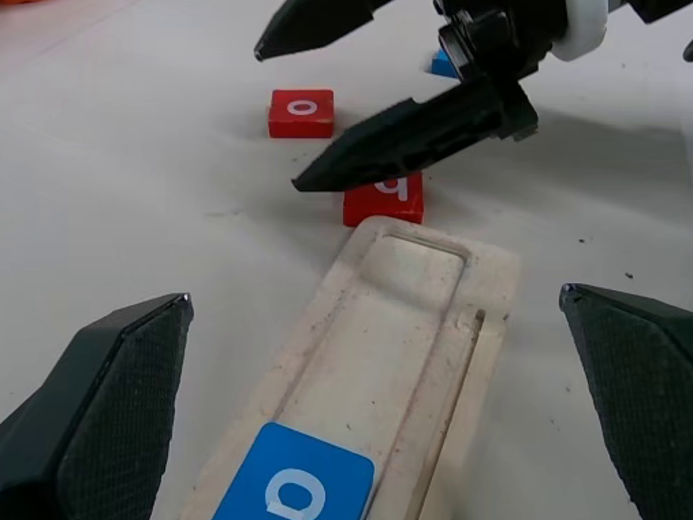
Measure how much further back the spot at pixel (x=481, y=459) is relative to the spot at pixel (x=96, y=327). [centimeters] Reply in plain English.
By about 6.1 cm.
distance camera the spot at pixel (x=256, y=179)
[centimeters] Reply in plain English.
22.9 cm.
Give the range difference of the spot at pixel (x=654, y=164) relative to the spot at pixel (x=280, y=424). [centimeters] Reply in plain English.
About 10.8 cm further away.
i need the depth for the spot at pixel (x=228, y=505)
[centimeters] Reply in plain English.
It's roughly 11.9 cm from the lens.
